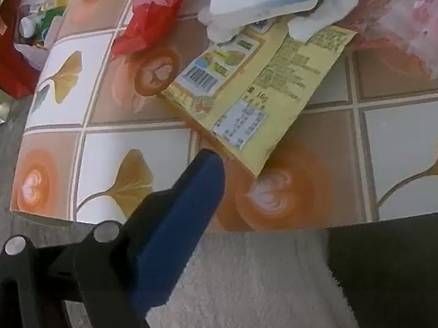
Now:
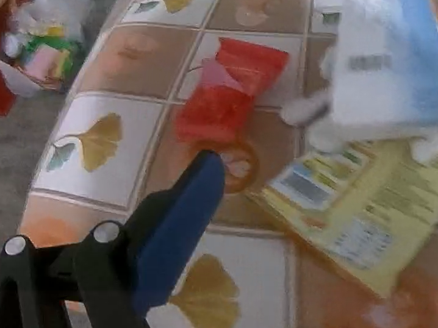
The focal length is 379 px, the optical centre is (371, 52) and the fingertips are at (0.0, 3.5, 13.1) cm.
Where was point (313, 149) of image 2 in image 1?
[212, 42]
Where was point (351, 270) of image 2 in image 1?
[231, 150]
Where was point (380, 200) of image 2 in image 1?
[261, 81]
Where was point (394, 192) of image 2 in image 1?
[274, 72]
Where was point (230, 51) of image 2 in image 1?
out of view
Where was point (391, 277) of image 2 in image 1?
[262, 155]
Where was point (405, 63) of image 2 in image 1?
out of view
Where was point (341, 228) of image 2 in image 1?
[222, 110]
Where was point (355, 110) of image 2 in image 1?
out of view
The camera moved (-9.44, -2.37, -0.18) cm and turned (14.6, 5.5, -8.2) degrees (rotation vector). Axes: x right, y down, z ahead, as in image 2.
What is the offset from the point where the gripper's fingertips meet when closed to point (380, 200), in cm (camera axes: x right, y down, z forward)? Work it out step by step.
In image 1: (261, 81)
Lens distortion: small
With the camera's turn undone = (261, 81) rotated by (-14.6, -5.5, 8.2) degrees = (203, 164)
Parallax in x = 203 - 380 = -177 px
Pixels from centre = 203 - 371 = -168 px
Depth = (focal length × move right - pixels from centre × move ahead) / parallax = (379 × (-9.44) - (-168) × (-0.18)) / (-177) = (-3577.76 - 30.24) / (-177) = -3608 / (-177) = 20.4 cm
Right of the camera ≈ 0.5 cm
Down from the camera ≈ 8.5 cm
From the fingertips = (right, down, depth) - fingertips = (0.5, 8.5, 20.4) - (0.0, 3.5, 13.1) = (0.5, 5.0, 7.3) cm
Between the fingers? no
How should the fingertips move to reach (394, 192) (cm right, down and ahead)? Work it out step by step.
In image 1: (274, 72)
Lens distortion: small
With the camera's turn undone = (274, 72) rotated by (-14.6, -5.5, 8.2) degrees = (220, 156)
Parallax in x = 220 - 394 = -174 px
Pixels from centre = 220 - 371 = -151 px
Depth = (focal length × move right - pixels from centre × move ahead) / parallax = (379 × (-9.44) - (-151) × (-0.18)) / (-174) = (-3577.76 - 27.18) / (-174) = -3604.94 / (-174) = 20.7 cm
Right of the camera ≈ 1.3 cm
Down from the camera ≈ 8.1 cm
From the fingertips = (right, down, depth) - fingertips = (1.3, 8.1, 20.7) - (0.0, 3.5, 13.1) = (1.3, 4.6, 7.6) cm
Between the fingers? no
